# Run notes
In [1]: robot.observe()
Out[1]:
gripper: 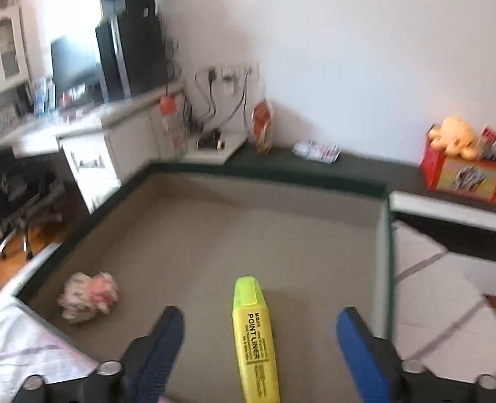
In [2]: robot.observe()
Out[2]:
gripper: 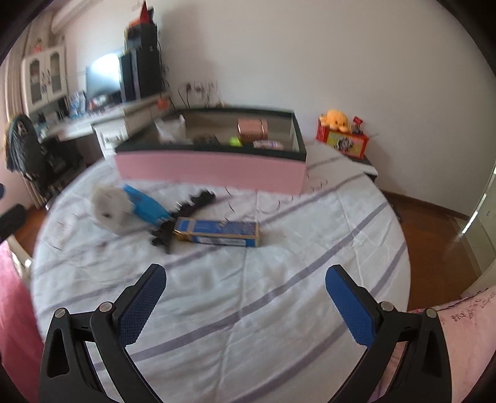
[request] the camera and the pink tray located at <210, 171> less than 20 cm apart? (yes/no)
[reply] no
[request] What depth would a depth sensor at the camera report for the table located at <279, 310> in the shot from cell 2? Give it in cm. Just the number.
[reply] 12.8
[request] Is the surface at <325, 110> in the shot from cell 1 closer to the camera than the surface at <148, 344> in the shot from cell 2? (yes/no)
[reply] no
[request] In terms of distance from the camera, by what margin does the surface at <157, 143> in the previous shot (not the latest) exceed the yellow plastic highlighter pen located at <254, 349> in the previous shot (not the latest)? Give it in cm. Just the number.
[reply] 99.1
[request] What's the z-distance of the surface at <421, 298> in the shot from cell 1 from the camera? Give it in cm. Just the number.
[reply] 19.8
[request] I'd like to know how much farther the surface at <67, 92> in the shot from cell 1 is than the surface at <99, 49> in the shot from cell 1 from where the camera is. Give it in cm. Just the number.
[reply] 43.4
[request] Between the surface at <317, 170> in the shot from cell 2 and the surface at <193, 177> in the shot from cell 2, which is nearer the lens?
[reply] surface at <193, 177> in the shot from cell 2
